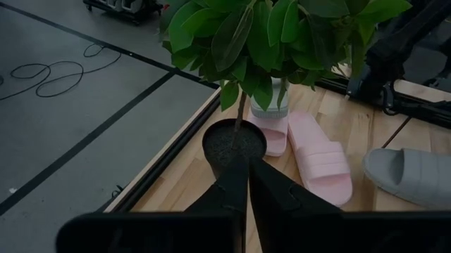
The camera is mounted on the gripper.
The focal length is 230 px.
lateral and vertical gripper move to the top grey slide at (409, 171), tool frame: 31.2cm right / 15.3cm down.
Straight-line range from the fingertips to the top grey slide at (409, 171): 43.1cm.
